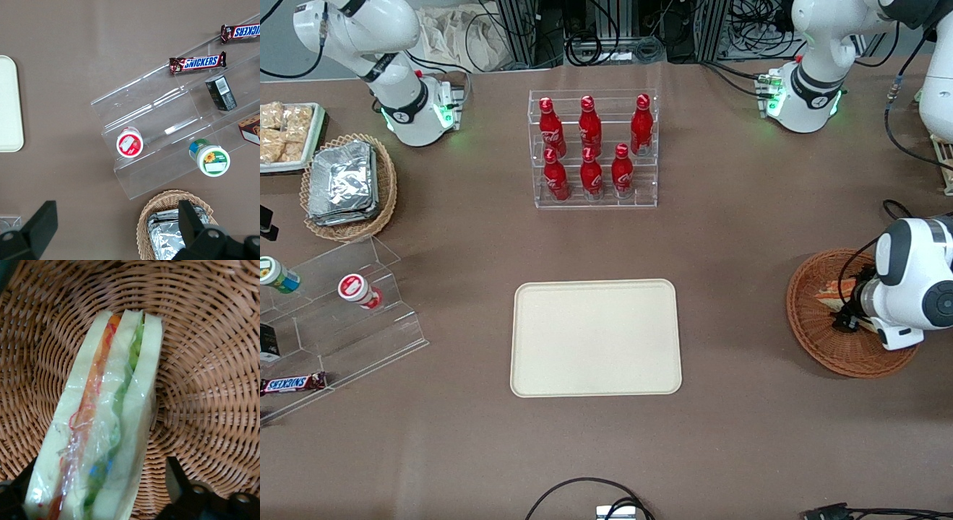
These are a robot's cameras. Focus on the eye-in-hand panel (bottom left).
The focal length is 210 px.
Q: Quick check: how far is the spot at (218, 465) from the sandwich at (106, 422)?
A: Around 11.3 cm, point to point.
Q: Find the distance between the sandwich at (106, 422) and the camera.
A: The depth is 10.3 cm.
Q: the spot at (26, 315) vs the spot at (168, 481), which is further away
A: It would be the spot at (26, 315).
Q: What's the depth to the spot at (218, 465)?
A: It's about 16.8 cm away.
Q: What's the range from the camera to the spot at (84, 273)?
A: Estimated at 15.7 cm.
